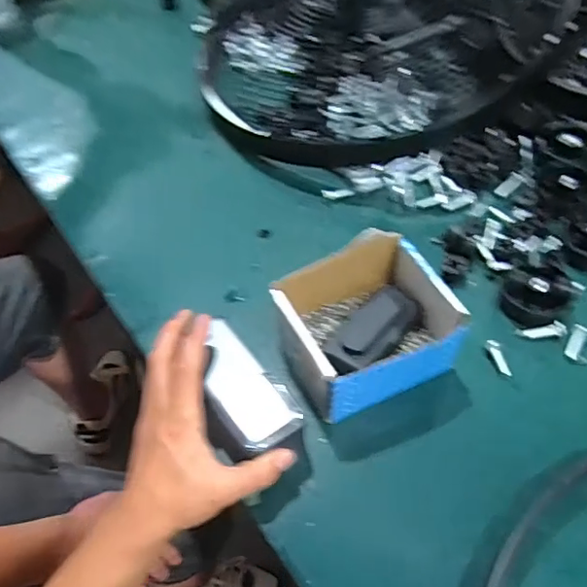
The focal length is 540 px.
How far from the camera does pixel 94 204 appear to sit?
24.36 inches

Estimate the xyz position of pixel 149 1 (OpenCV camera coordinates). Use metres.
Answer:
(-0.210, -0.415, 0.913)

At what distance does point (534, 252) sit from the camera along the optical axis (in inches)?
21.34

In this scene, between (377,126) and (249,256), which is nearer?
(249,256)

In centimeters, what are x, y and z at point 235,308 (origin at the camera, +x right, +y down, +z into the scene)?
(-5.6, 2.0, 54.8)

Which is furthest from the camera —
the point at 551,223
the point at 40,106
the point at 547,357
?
the point at 40,106

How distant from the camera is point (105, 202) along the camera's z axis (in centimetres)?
62.2

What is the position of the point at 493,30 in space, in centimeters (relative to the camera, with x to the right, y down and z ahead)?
(23.7, -29.7, 70.6)

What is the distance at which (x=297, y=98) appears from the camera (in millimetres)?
736

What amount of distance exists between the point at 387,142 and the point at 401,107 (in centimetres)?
11.9

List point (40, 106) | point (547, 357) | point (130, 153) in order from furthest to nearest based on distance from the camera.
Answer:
1. point (40, 106)
2. point (130, 153)
3. point (547, 357)

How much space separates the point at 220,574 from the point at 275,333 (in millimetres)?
637

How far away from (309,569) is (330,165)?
1.462 feet

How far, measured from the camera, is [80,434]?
1.172 m

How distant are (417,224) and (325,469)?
30.0cm

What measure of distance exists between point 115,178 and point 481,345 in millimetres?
435

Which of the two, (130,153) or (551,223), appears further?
(130,153)

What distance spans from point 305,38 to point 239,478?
2.029 ft

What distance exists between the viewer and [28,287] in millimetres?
862

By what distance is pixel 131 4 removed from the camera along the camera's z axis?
0.911 metres

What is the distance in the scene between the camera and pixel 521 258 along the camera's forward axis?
544mm

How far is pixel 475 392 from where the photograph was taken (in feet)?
1.536
